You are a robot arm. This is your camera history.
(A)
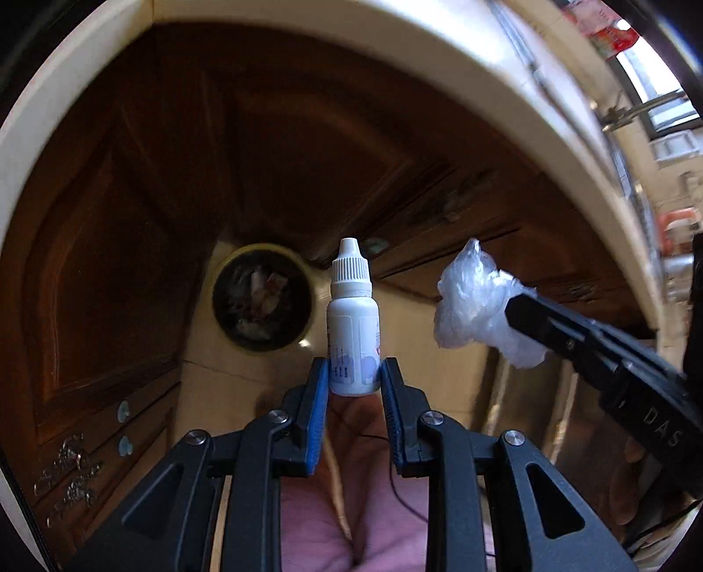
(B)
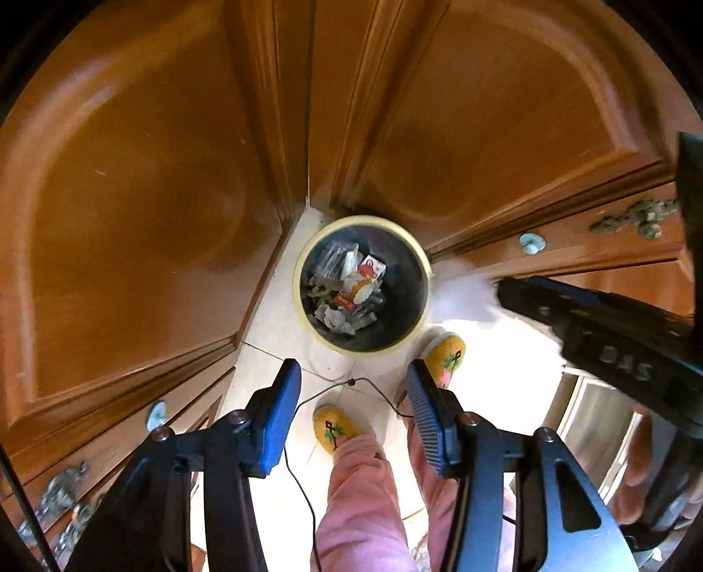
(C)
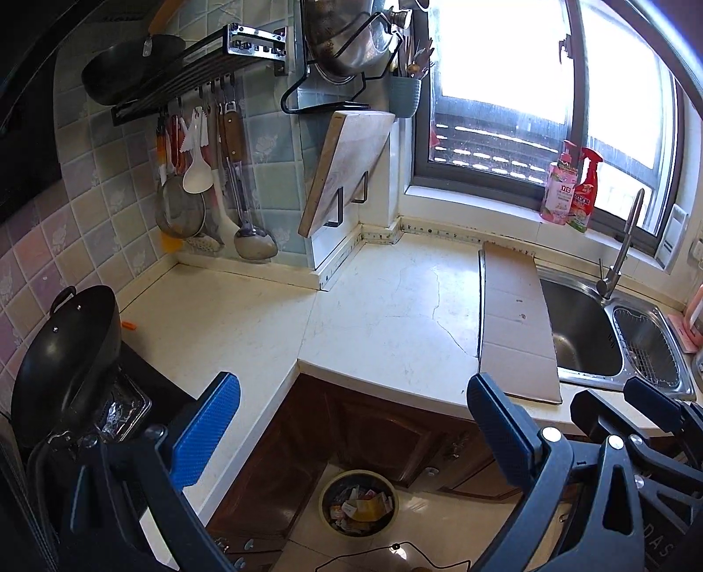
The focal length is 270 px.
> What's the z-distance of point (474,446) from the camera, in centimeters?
Estimated at 43.6 cm.
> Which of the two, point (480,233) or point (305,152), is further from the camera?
Point (480,233), by depth.
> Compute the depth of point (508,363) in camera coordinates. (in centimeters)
Its depth is about 39.9 cm.
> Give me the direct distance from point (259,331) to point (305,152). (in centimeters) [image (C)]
About 34.1 cm, straight-line.
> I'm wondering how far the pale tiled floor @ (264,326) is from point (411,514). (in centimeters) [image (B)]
About 75.8 cm, straight-line.
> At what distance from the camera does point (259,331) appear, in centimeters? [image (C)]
It's 49.9 cm away.
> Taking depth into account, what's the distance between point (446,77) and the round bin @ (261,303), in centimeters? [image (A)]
I get 63.9 cm.
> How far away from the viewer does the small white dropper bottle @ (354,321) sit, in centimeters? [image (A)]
Close to 11.5 cm.
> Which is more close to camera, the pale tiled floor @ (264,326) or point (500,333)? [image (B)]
The pale tiled floor @ (264,326) is closer.
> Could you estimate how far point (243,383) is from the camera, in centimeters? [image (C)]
Close to 40.6 cm.
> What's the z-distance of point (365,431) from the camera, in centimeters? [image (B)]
Maybe 66.5 cm.
